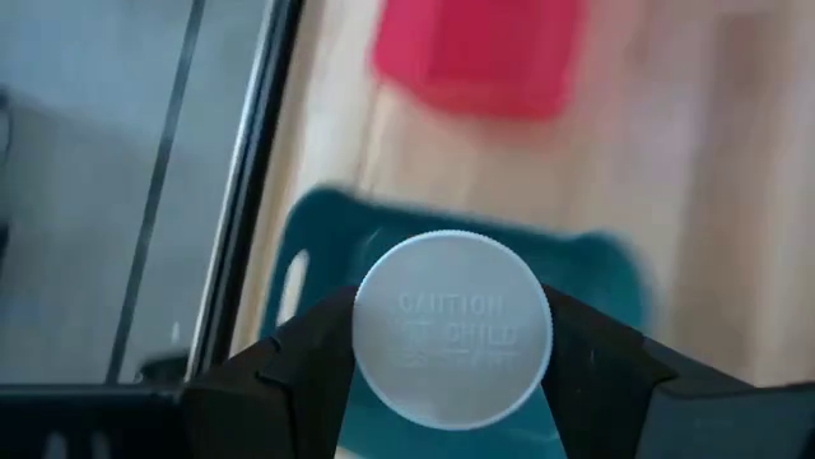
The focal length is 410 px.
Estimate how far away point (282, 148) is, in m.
0.371
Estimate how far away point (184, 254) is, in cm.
156.5
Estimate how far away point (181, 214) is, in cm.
159.7
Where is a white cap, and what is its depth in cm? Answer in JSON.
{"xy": [452, 327], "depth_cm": 9.1}
